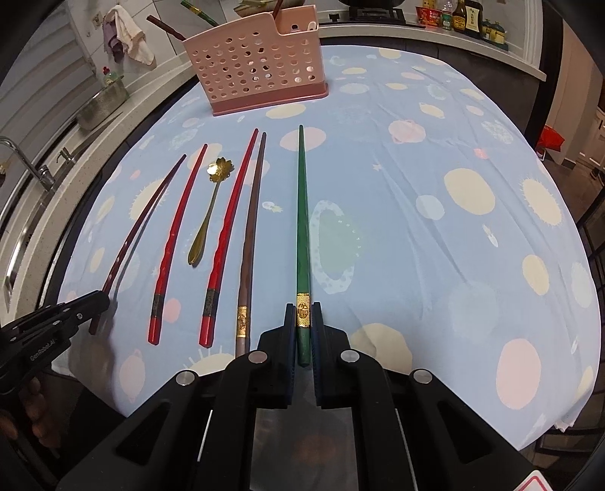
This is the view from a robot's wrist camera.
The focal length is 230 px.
[request] am i right that the spot at (318,116) is further from camera than the spot at (431,126)
[reply] Yes.
[request] am i right that the spot at (283,107) is further from camera than the spot at (186,186)
[reply] Yes.
[request] am i right that the spot at (296,277) is further from camera than the spot at (128,254)
[reply] No.
